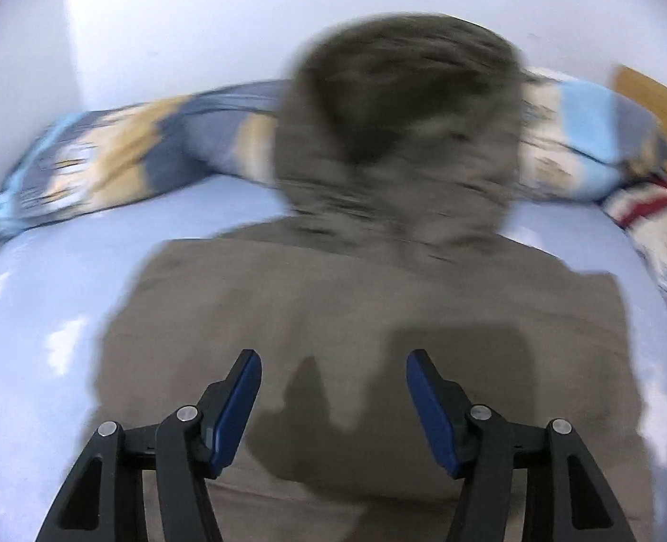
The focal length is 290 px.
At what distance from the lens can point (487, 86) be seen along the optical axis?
0.233 metres

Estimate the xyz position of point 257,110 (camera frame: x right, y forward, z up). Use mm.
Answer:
(-114, 383, 241)

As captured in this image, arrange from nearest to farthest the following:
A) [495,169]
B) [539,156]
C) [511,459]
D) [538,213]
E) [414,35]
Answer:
[511,459] → [414,35] → [495,169] → [539,156] → [538,213]

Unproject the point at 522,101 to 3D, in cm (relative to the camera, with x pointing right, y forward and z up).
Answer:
(19.0, 21.2, 17.3)

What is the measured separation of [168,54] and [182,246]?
81.1 cm

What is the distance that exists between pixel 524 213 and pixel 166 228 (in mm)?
538

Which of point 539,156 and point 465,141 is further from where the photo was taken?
point 539,156

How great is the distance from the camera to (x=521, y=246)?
12.04 inches

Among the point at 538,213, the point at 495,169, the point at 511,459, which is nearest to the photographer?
the point at 511,459

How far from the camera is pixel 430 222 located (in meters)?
0.281

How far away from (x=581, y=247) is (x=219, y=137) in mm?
579

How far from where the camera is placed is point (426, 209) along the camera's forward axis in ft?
0.948

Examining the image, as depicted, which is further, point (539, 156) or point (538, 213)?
point (538, 213)

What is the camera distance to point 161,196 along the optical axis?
1.410 feet

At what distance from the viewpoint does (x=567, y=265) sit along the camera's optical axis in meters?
0.313

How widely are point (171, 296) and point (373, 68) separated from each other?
26.8cm

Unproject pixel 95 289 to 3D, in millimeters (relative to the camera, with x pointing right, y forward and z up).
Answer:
(-307, 286, -21)

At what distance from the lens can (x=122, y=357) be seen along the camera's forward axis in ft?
0.530

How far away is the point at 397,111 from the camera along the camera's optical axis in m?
0.276

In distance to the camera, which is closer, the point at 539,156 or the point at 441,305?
the point at 441,305

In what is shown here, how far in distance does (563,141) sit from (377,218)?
0.377 m

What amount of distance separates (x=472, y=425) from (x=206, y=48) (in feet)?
3.176

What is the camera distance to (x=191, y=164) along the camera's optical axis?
0.414 metres
